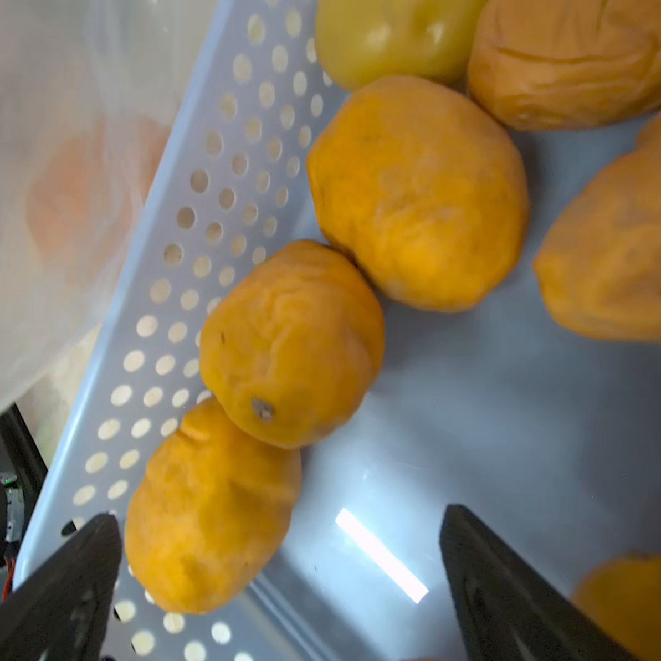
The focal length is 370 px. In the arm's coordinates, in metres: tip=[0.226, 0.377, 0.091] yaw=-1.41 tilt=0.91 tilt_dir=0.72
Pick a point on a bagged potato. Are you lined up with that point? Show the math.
Bagged potato: pixel (573, 63)
Where the gripper would land if it went straight down: (385, 495)
Offset right in the image ≈ 0.078 m
Offset up in the image ≈ 0.113 m
Image right, in the arm's axes = (cos(yaw), sin(yaw)) = (cos(-1.41), sin(-1.41)) = (0.160, -0.987)
Image up, in the arm's axes = (-sin(yaw), cos(yaw)) = (0.987, 0.160)
Move = offset right × image right + offset up × image up = 0.078 × (0.160, -0.987) + 0.113 × (0.987, 0.160) = (0.124, -0.059) m
Target = tip + move = (0.226, 0.377) + (0.124, -0.059) = (0.350, 0.318) m
Length of the move = √(0.124² + (-0.059)²) = 0.137 m
Lined up (within 0.02 m)? 0.137 ≥ 0.02, so no
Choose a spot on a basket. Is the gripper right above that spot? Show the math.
Basket: pixel (539, 425)
Where the gripper would land if it went straight down: (385, 495)
Offset right in the image ≈ 0.057 m
Offset up in the image ≈ 0.025 m
Image right, in the arm's axes = (cos(yaw), sin(yaw)) = (cos(-1.41), sin(-1.41)) = (0.160, -0.987)
Image up, in the arm's axes = (-sin(yaw), cos(yaw)) = (0.987, 0.160)
Move = offset right × image right + offset up × image up = 0.057 × (0.160, -0.987) + 0.025 × (0.987, 0.160) = (0.034, -0.052) m
Target = tip + move = (0.226, 0.377) + (0.034, -0.052) = (0.260, 0.325) m
Length of the move = √(0.034² + (-0.052)²) = 0.062 m
Lined up (within 0.02 m)? 0.062 ≥ 0.02, so no
